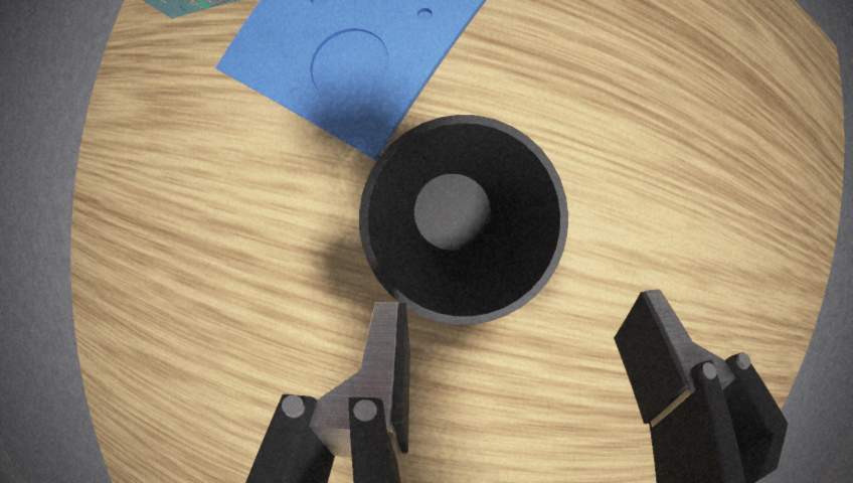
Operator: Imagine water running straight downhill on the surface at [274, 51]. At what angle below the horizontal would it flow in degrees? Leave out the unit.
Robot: 0
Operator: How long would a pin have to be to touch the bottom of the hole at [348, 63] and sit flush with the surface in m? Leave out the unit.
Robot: 0.004
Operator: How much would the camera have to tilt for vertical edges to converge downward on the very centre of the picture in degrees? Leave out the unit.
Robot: 7
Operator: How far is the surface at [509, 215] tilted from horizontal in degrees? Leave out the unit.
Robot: 83
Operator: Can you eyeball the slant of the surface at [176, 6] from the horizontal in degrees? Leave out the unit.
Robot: 90
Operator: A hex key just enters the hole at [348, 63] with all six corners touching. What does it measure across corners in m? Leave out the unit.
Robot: 0.047
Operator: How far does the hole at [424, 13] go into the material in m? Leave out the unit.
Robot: 0.005
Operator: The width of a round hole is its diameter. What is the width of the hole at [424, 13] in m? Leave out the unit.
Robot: 0.009
